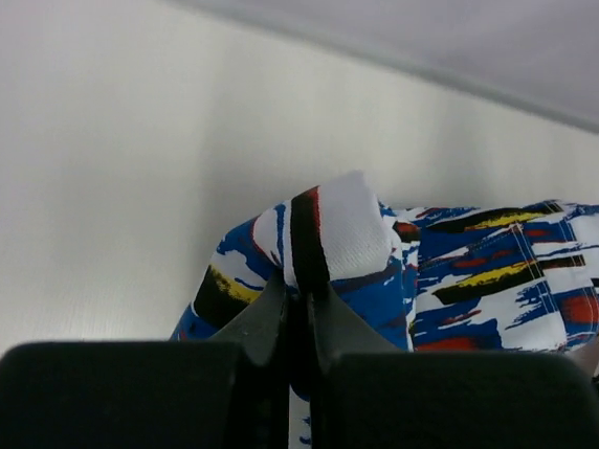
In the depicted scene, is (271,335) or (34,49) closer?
(271,335)

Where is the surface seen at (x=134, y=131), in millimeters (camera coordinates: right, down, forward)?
(-186, -105, 460)

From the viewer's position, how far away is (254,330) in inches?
3.36

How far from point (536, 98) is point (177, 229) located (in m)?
0.632

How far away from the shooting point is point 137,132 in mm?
461

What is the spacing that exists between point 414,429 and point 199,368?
17 millimetres

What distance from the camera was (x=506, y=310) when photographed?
1.345ft

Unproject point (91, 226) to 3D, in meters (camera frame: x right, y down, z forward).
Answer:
(-0.215, 0.002, 0.423)

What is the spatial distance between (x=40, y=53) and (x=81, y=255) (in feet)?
0.750

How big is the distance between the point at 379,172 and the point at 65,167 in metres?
0.381

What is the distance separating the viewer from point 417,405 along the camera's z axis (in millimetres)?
31

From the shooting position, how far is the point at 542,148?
0.697 m

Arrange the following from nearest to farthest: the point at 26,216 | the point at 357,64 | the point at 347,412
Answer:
the point at 347,412 < the point at 26,216 < the point at 357,64

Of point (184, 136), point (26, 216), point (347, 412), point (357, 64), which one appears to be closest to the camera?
point (347, 412)

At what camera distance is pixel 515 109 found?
2.282 feet

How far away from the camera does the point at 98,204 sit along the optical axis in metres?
0.430

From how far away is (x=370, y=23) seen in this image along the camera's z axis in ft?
1.801

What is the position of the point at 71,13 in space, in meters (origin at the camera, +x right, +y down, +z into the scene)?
(-0.261, -0.243, 0.463)

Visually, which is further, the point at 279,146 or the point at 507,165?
the point at 507,165

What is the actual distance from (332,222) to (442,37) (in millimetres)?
548

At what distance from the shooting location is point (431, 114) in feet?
2.043

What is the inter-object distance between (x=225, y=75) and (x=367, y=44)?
0.711 feet

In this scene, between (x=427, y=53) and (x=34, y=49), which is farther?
(x=427, y=53)
